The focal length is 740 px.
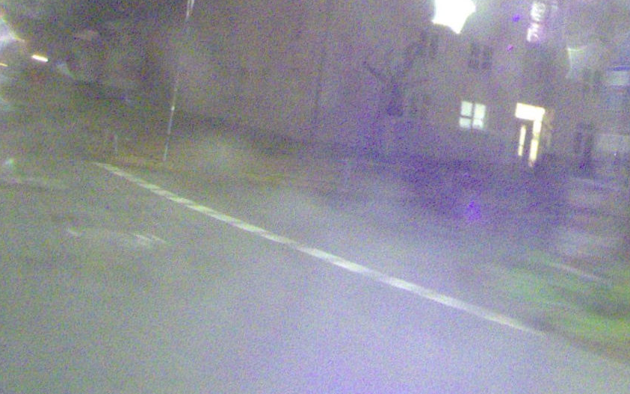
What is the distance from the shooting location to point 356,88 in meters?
31.4

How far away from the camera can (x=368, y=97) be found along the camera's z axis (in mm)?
31587

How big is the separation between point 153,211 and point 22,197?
146 centimetres

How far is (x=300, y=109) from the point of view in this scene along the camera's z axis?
31.5 m

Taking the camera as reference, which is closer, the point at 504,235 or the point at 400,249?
the point at 400,249

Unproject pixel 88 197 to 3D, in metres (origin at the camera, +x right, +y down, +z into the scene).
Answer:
(-2.84, -0.02, 10.46)

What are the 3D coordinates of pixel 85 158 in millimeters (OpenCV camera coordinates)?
(-4237, -739, 15343)

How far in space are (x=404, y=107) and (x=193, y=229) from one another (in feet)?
79.8

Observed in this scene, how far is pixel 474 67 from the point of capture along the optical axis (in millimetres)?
33446

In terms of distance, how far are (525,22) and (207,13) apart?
22.3m

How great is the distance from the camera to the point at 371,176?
20.4 meters

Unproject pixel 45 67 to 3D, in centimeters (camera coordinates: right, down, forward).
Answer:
(-1211, -584, 3730)

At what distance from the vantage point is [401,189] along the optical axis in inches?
674

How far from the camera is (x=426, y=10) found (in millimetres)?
32082

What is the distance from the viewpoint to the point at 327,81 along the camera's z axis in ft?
101

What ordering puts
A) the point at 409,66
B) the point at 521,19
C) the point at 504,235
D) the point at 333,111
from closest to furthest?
the point at 504,235 → the point at 409,66 → the point at 333,111 → the point at 521,19

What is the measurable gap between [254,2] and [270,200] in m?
28.7

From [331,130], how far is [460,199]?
49.5 feet

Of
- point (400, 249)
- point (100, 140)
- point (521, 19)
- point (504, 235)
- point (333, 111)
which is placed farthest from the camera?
point (521, 19)

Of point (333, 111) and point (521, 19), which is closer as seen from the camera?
point (333, 111)

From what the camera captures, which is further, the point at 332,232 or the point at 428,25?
the point at 428,25

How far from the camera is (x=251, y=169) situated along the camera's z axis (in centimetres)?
1699

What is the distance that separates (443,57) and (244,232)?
25.3 metres
